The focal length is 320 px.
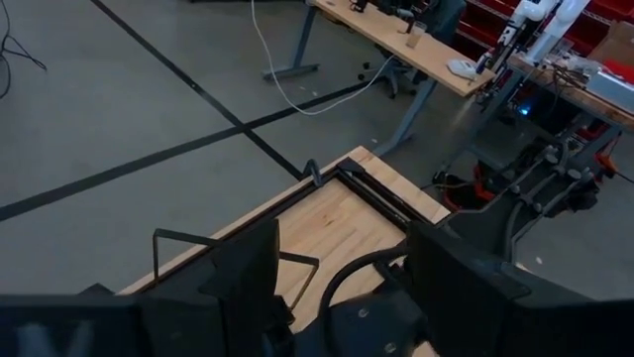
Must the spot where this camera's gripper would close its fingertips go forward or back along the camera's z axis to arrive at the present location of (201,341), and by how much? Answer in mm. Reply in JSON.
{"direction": "back", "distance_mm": 61}

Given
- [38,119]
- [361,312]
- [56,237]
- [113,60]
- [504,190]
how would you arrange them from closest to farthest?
[361,312] < [504,190] < [56,237] < [38,119] < [113,60]

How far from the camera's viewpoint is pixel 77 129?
1.775m

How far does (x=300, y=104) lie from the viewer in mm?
2714

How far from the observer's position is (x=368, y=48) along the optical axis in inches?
165.73

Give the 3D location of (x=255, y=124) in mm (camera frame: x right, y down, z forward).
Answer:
(-464, -414, 2329)

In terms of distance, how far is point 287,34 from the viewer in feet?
12.192

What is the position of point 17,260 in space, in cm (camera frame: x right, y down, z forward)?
(-117.0, 30.5, 123.2)

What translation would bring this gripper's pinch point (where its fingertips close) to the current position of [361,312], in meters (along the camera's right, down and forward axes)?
(0.017, 0.066, 0.098)

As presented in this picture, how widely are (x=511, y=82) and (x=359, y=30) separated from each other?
3.364ft

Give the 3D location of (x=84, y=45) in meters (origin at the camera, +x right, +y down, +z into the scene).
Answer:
(-1.729, -1.006, 2.338)

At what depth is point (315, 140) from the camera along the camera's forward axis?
242.0cm

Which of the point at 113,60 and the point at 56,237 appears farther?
the point at 113,60

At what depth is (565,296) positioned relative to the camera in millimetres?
60

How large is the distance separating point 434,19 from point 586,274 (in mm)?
2443

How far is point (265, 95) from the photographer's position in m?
2.641

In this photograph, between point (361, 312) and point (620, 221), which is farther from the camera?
point (620, 221)

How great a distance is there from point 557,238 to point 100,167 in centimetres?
311.1

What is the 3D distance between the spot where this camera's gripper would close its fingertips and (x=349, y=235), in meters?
0.605

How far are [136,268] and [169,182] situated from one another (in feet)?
1.686

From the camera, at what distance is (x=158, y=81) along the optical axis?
232.0 cm

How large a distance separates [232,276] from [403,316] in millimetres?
177

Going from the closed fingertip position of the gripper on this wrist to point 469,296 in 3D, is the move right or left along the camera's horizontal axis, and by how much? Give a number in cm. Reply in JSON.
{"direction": "right", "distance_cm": 2.4}

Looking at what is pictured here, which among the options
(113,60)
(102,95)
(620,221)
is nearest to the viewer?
(102,95)

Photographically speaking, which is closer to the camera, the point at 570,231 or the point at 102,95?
the point at 102,95

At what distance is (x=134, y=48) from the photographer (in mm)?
2526

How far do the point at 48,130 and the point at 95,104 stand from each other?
329 mm
